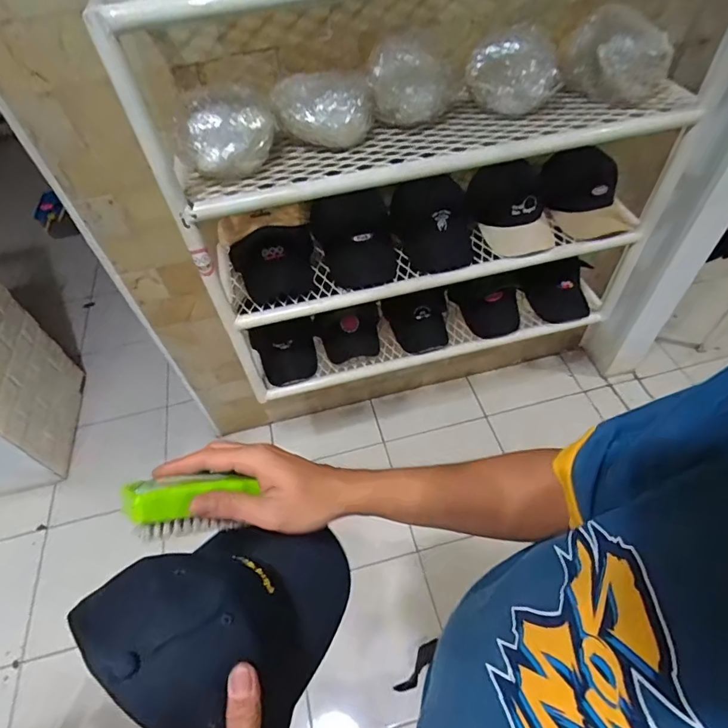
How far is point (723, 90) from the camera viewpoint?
89.1 cm

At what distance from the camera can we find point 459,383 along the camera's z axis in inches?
71.20

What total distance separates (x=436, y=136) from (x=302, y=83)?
25.2cm

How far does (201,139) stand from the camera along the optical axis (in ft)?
2.27

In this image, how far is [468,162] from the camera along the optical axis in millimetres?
813

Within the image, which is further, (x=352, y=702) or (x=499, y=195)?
(x=352, y=702)

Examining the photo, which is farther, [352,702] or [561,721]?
[352,702]

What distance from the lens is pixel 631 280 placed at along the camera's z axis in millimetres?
1293

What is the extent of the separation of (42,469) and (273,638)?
154.0cm

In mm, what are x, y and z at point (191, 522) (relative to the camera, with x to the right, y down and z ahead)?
(-133, 122, 353)

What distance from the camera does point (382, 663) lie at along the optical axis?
124.8 centimetres

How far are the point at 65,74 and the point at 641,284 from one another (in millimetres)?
1484

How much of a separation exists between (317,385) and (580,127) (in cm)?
78.9

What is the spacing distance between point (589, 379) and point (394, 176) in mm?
1405

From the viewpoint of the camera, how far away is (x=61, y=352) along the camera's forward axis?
1786 mm

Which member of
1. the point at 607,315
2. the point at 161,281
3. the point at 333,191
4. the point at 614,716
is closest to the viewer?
the point at 614,716

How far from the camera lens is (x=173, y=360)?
4.466ft

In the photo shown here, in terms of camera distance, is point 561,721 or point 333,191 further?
point 333,191

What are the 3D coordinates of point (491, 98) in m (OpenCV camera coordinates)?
(0.229, -0.476, 0.816)

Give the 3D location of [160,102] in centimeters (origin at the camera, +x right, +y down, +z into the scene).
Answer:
(-37.8, -48.4, 84.6)

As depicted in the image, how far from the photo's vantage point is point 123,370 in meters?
2.51

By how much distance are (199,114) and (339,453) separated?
48.27 inches

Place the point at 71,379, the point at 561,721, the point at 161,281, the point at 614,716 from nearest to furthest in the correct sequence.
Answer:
the point at 614,716
the point at 561,721
the point at 161,281
the point at 71,379
